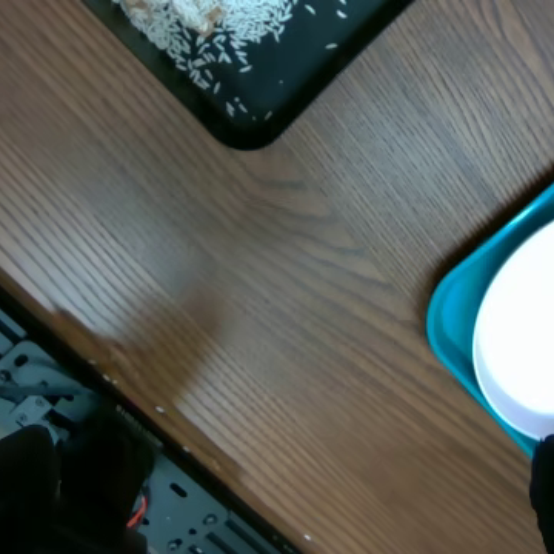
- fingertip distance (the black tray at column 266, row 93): 10 inches
